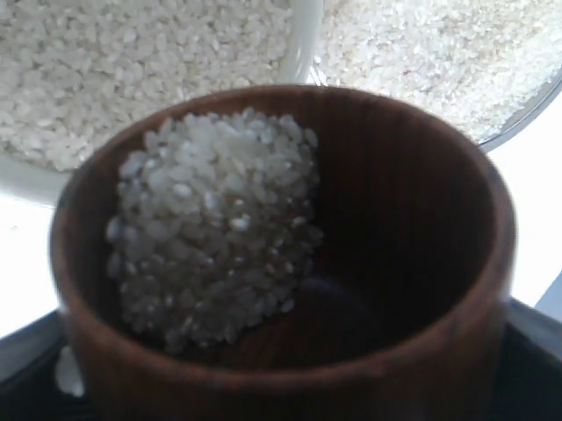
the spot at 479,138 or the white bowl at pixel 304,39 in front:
the white bowl at pixel 304,39
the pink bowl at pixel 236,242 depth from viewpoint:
can't see any pink bowl
